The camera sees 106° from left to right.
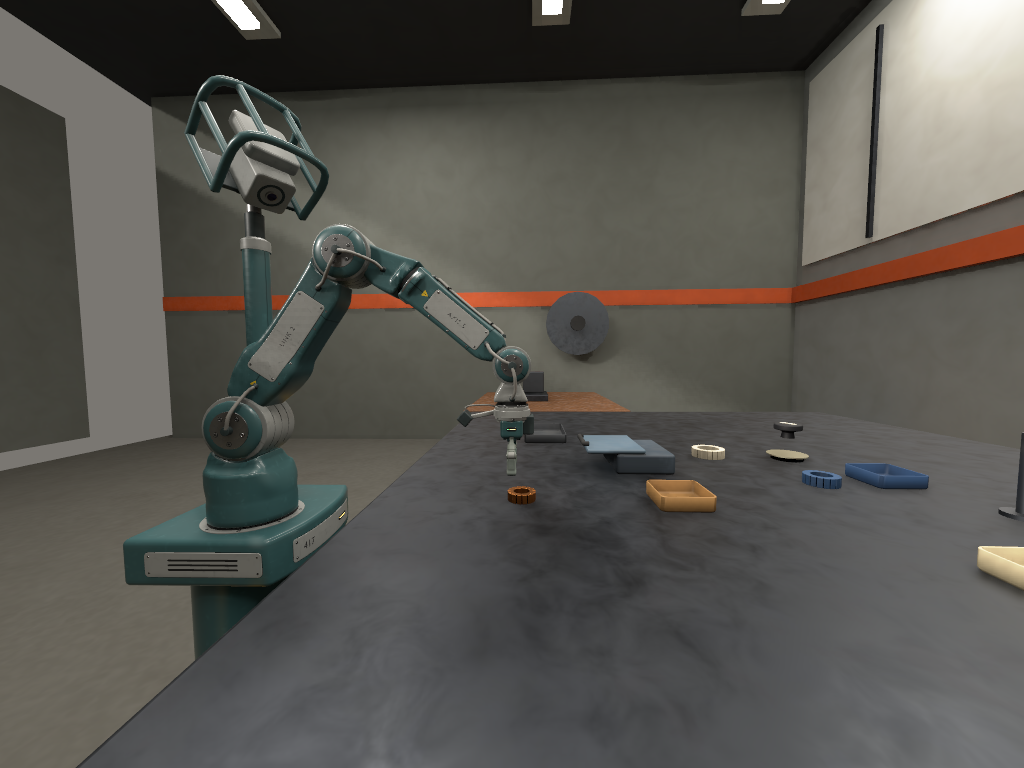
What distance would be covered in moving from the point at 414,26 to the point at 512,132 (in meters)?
1.52

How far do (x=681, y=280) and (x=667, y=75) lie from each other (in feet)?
8.66

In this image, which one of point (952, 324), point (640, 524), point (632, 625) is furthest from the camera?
point (952, 324)

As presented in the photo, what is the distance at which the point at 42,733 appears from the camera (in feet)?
3.83

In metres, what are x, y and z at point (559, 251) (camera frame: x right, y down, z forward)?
(0.646, -1.801, 5.206)

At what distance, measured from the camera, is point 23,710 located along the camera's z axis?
1245mm

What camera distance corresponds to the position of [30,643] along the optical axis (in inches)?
60.68

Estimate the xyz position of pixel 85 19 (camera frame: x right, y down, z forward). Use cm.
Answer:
(-458.3, -391.6, 411.6)

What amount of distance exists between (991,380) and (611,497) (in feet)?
13.46

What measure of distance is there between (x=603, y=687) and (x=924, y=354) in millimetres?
4801

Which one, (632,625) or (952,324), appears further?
(952,324)

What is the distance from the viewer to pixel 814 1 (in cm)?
395.9

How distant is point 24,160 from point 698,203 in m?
8.88

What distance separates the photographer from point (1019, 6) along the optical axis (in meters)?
2.73

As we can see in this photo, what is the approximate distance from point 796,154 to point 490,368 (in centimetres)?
487.9

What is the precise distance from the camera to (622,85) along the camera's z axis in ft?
16.50

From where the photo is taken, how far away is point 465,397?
5.40 m

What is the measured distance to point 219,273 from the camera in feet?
17.89

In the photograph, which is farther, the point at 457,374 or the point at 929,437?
the point at 457,374

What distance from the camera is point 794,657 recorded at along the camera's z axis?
35.8 cm

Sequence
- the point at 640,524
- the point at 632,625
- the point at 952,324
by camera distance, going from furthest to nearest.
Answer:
1. the point at 952,324
2. the point at 640,524
3. the point at 632,625

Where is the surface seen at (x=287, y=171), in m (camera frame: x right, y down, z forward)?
(-0.484, -0.459, 0.827)

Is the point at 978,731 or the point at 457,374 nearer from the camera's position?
the point at 978,731
